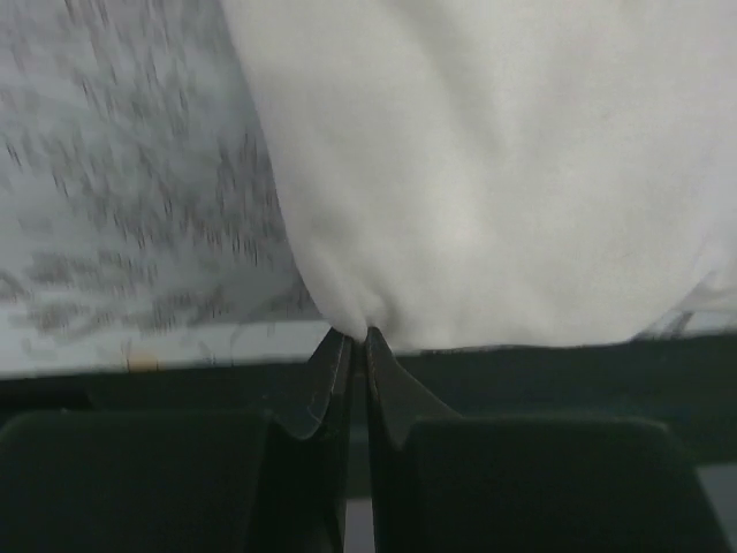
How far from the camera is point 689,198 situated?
129 mm

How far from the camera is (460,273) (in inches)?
5.25

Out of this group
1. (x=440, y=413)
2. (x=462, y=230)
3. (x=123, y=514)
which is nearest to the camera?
(x=123, y=514)

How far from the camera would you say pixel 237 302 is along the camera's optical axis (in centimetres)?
15.5

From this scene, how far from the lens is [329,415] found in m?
0.08

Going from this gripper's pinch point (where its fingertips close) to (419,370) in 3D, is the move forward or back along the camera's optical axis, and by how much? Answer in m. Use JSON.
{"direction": "forward", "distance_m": 0.032}

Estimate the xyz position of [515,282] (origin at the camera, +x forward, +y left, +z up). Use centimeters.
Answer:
(13.8, -4.8, -0.1)

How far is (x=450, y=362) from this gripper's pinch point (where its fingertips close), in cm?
5.1

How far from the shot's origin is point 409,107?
0.357ft

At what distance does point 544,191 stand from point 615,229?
0.03m

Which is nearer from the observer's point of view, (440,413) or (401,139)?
(440,413)

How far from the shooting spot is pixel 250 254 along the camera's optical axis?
142 mm

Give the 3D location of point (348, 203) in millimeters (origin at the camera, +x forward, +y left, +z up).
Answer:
(120, 3, 21)

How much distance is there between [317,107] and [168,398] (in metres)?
0.14

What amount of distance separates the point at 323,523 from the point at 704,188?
0.14 metres

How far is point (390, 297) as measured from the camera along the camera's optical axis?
135 mm

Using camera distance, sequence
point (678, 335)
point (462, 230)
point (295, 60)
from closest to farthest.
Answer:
point (295, 60) → point (462, 230) → point (678, 335)

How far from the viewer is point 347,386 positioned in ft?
0.31

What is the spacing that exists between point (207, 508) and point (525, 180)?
0.12 meters

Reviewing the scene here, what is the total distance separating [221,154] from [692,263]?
0.14 metres

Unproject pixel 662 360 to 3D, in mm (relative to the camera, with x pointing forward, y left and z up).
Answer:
(198, -134, -35)

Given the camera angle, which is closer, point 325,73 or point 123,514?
point 123,514

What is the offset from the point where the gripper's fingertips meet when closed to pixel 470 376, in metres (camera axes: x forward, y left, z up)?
(0.038, -0.048, -0.022)

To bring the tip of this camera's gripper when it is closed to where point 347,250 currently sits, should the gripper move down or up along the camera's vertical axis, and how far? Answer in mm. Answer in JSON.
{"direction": "up", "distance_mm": 26}

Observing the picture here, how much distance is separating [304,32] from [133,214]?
7.0 centimetres

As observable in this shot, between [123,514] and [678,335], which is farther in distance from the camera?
[678,335]

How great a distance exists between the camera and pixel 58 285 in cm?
14.3
